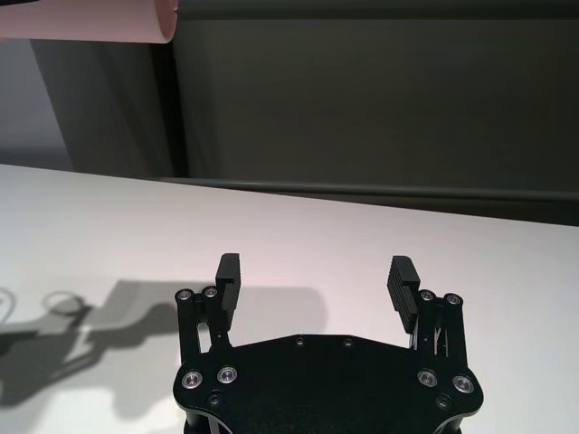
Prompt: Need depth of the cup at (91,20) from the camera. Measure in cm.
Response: about 15.9cm

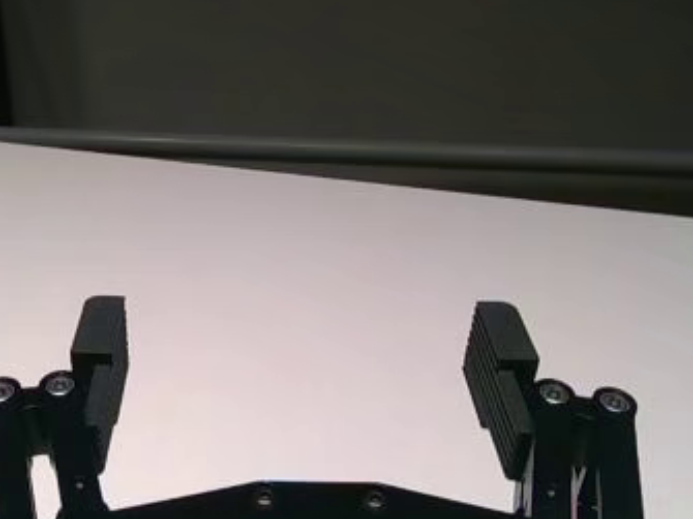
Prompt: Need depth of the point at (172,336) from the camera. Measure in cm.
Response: about 33.4cm

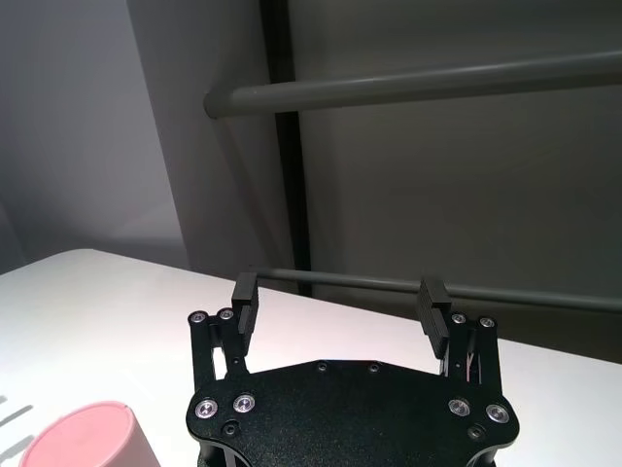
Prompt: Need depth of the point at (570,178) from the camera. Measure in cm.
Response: about 68.3cm

